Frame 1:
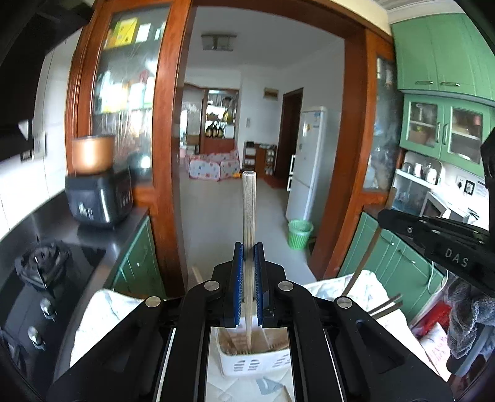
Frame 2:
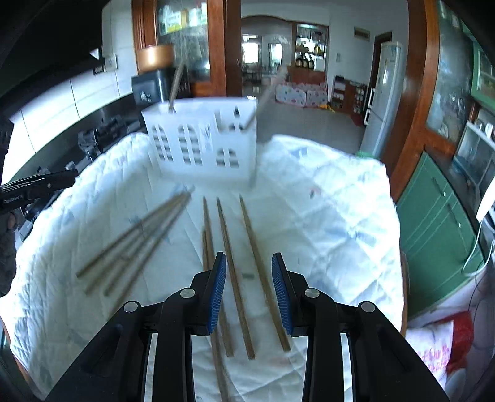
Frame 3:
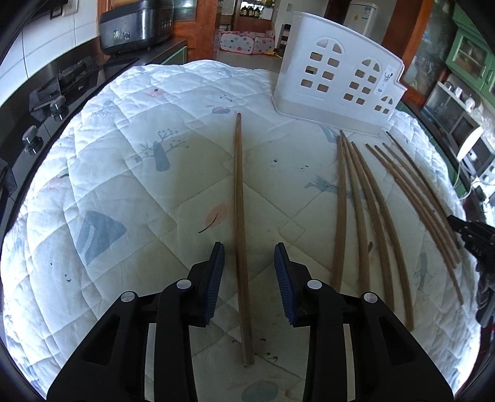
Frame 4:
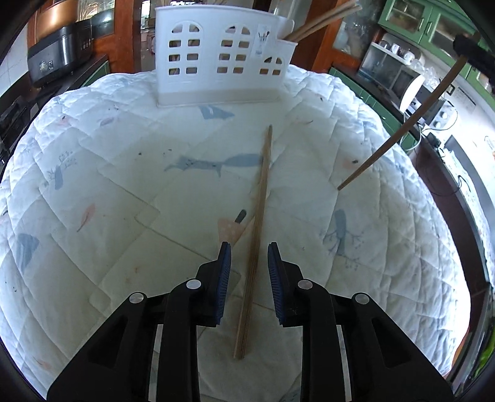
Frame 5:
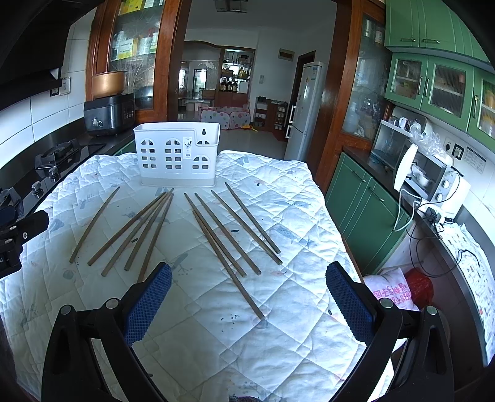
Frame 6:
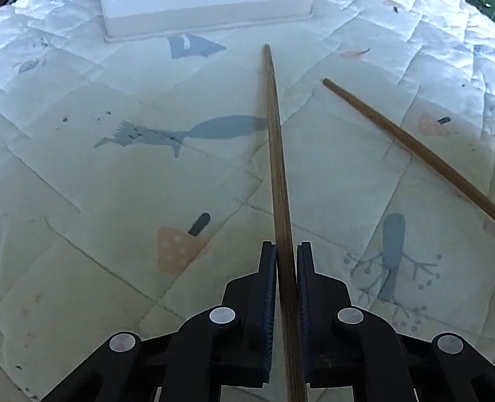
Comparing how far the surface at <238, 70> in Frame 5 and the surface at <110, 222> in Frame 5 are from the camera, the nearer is the surface at <110, 222> in Frame 5.
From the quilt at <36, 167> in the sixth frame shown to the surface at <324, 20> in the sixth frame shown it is 27 centimeters.
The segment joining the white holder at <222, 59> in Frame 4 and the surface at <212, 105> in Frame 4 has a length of 7 centimeters.
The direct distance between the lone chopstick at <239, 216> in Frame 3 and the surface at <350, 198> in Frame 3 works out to 11 centimeters.
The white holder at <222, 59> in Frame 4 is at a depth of 19 centimeters.
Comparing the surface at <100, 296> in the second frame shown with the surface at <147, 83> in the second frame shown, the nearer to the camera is the surface at <100, 296> in the second frame shown.
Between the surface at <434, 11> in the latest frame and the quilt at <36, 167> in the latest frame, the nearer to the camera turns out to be the quilt at <36, 167> in the latest frame.
